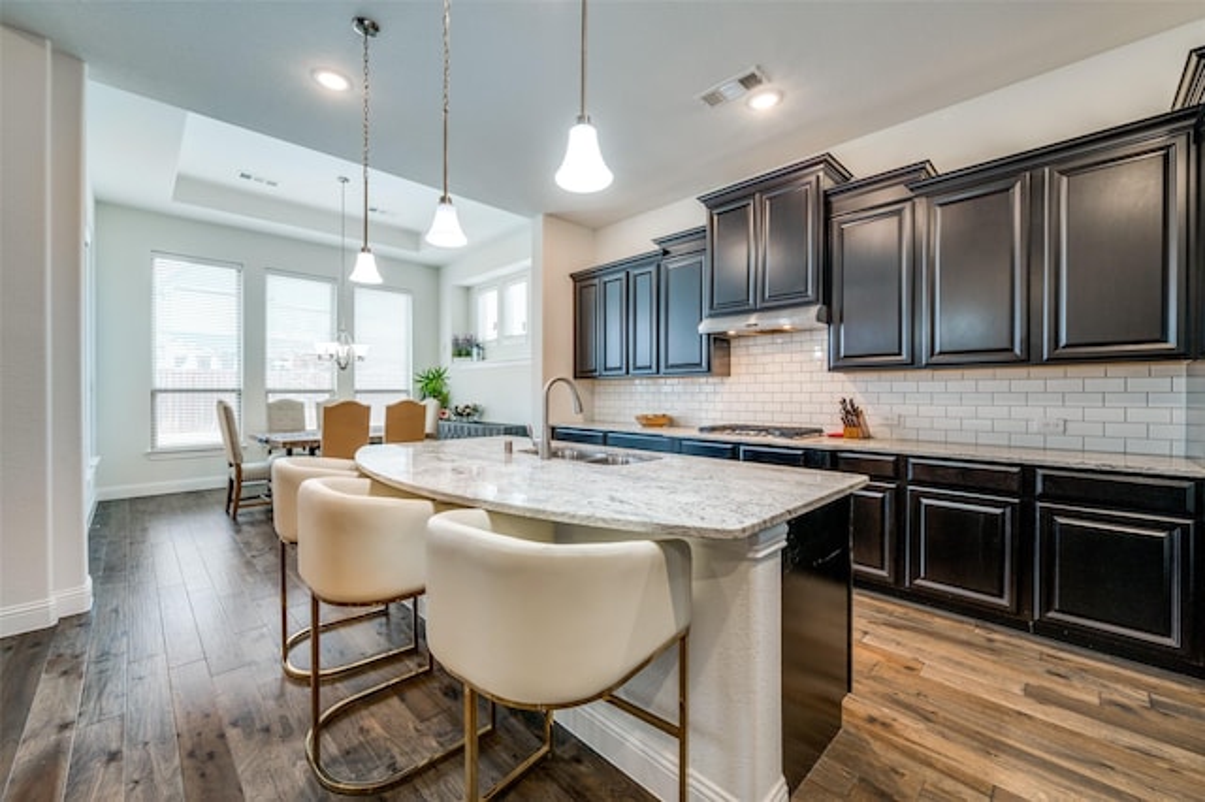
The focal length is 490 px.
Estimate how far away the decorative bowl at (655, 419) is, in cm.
468.9
